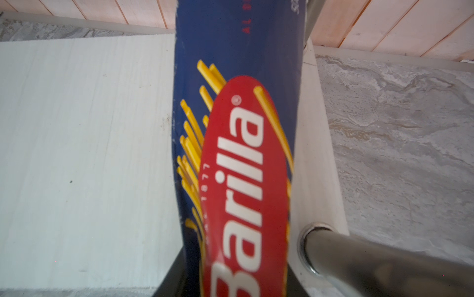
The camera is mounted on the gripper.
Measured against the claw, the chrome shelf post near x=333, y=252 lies right.
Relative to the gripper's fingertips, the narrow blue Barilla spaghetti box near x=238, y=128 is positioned 5 millimeters right, 66 millimeters up and 7 millimeters back.
